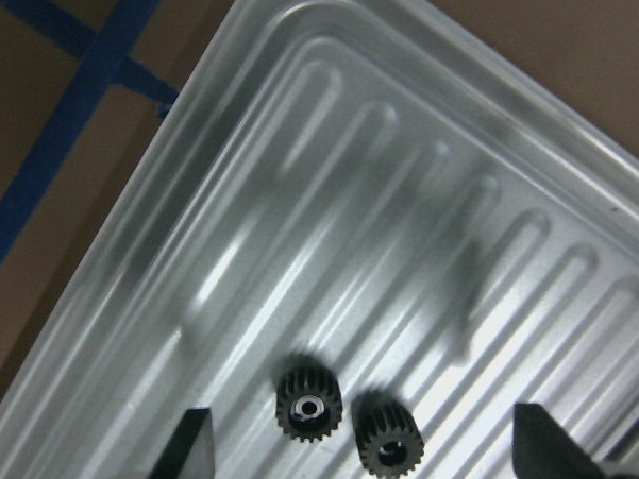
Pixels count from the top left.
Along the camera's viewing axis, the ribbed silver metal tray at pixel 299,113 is fifteen centimetres out.
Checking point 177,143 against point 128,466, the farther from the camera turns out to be point 128,466.
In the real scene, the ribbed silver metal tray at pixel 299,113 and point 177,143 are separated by four centimetres, point to point.
